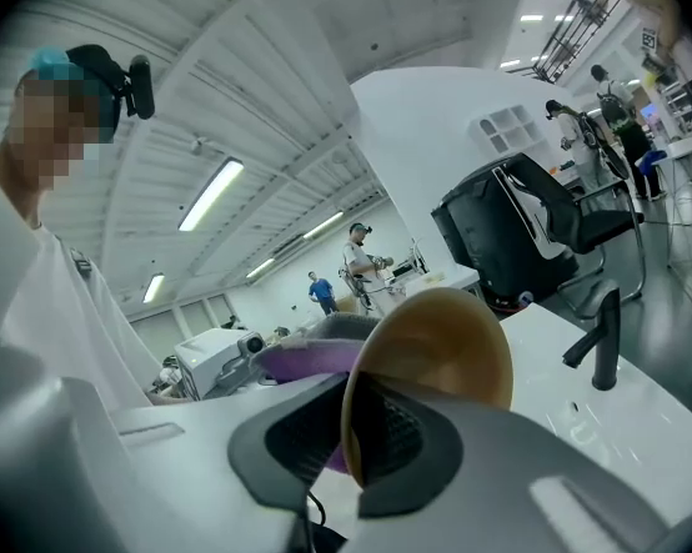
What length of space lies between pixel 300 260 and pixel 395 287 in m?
3.352

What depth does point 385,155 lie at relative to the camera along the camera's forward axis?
1.735 m

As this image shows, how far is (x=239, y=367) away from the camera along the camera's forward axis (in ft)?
0.521

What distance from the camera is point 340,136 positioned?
2.197 metres

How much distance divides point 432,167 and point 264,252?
4.064m

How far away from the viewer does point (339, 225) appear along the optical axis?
15.255 feet

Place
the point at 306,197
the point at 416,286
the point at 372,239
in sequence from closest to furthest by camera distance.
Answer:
1. the point at 416,286
2. the point at 306,197
3. the point at 372,239

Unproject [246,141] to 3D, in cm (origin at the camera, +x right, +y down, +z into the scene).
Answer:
(-109.1, -147.7, 169.8)

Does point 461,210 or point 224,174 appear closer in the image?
point 461,210

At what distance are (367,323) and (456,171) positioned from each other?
2.757 meters

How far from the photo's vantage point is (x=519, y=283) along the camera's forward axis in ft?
3.473

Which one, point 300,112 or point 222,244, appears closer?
point 300,112

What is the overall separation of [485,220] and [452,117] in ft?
6.708

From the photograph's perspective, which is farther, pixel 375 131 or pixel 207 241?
pixel 207 241

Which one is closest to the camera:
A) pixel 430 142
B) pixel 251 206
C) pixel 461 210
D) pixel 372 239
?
pixel 461 210

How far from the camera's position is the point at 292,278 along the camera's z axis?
5.036m

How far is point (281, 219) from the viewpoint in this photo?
12.774 ft

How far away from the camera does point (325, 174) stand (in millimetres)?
3134

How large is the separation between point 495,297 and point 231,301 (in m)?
5.249

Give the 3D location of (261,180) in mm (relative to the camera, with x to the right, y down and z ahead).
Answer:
(-1231, -1403, 2484)

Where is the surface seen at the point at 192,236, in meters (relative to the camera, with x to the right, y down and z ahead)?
(-2.548, -0.676, 2.653)

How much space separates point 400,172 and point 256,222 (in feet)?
9.388

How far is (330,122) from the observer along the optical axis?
2.035 metres
